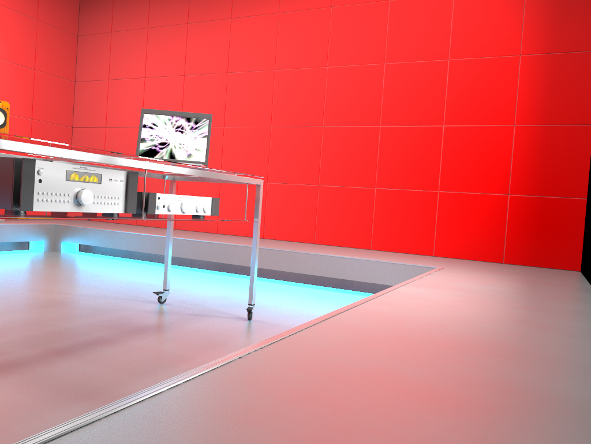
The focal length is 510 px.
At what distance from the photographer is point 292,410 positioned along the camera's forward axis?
0.78m

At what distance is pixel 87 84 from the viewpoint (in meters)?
5.55

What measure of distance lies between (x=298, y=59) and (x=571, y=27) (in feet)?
6.85

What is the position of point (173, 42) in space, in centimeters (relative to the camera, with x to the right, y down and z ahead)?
(-120, -176, 504)

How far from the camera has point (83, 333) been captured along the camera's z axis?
2019 mm

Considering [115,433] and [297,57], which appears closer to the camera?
[115,433]

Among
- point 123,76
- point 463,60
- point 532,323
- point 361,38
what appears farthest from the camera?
point 123,76

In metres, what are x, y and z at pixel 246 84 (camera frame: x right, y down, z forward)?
(-0.45, -1.25, 4.67)

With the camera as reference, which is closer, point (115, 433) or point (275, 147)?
point (115, 433)

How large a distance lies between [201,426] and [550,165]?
11.6ft

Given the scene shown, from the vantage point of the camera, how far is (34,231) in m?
4.43

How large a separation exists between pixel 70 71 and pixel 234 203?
2.52 m

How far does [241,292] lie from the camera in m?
3.19

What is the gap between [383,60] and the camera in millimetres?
4108

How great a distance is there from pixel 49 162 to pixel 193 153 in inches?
39.8

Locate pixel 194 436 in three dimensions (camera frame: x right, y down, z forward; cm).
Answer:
(-13, 28, 67)

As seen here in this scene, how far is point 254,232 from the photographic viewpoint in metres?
2.45

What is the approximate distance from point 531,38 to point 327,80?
1.57 m

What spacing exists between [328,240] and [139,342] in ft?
8.30

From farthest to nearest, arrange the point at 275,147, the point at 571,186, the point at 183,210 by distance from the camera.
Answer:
1. the point at 275,147
2. the point at 571,186
3. the point at 183,210

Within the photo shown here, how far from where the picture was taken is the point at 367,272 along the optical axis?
333 centimetres

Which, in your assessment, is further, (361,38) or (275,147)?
(275,147)

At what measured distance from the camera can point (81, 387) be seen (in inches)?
57.7
